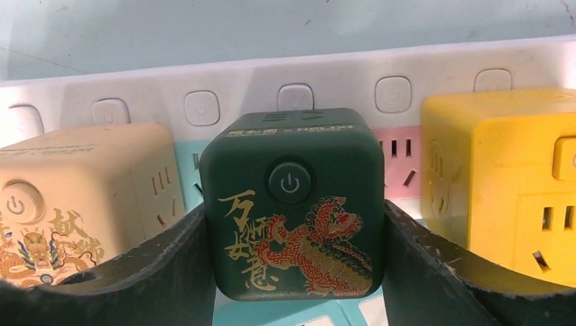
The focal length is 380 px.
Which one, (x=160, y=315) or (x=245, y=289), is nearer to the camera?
(x=160, y=315)

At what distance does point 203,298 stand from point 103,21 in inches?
5.96

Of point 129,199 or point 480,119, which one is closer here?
point 480,119

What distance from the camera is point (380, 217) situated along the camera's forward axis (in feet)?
0.372

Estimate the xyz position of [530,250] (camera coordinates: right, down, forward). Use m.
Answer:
(0.073, 0.026, 0.111)

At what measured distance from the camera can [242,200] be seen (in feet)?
0.375

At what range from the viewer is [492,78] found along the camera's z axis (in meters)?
0.153

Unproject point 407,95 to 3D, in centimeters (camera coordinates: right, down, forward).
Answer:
(5.1, -2.9, 15.9)

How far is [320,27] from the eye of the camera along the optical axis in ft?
0.595

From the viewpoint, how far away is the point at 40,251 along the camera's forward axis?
0.124 meters

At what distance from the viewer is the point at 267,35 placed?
0.184 meters

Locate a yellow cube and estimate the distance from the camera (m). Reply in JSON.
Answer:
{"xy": [548, 188], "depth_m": 0.105}

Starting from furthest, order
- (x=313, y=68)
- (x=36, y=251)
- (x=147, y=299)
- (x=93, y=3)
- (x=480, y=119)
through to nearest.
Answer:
(x=93, y=3), (x=313, y=68), (x=36, y=251), (x=480, y=119), (x=147, y=299)

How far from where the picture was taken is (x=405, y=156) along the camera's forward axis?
0.167m

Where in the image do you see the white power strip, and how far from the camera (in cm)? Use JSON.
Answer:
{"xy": [145, 88], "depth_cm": 16.8}

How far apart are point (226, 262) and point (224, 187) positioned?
0.025 m

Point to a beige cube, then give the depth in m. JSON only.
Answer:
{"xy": [57, 207], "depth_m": 0.119}

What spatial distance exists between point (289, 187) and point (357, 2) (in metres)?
0.111

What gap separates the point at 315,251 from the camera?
0.117 m

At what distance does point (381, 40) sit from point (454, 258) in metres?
0.126

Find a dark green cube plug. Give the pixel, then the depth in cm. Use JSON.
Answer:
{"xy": [292, 201], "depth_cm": 11.2}
